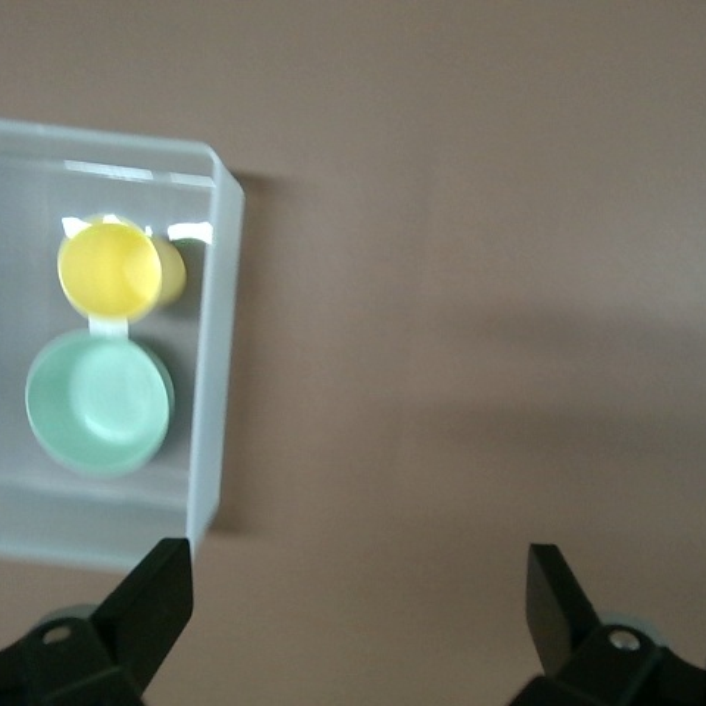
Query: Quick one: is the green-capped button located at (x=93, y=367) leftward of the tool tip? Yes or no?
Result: not in view
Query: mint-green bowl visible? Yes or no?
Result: yes
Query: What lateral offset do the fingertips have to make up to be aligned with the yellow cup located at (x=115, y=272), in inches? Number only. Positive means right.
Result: -8.9
